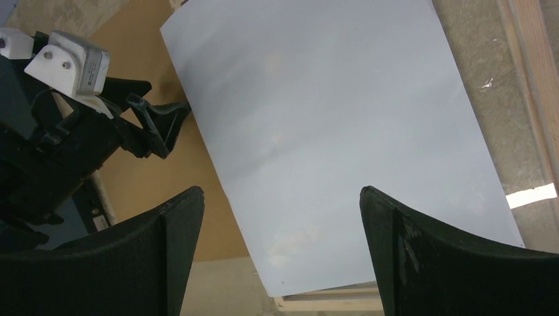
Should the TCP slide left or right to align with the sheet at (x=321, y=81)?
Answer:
right
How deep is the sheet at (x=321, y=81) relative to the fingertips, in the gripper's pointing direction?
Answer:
7.3 in
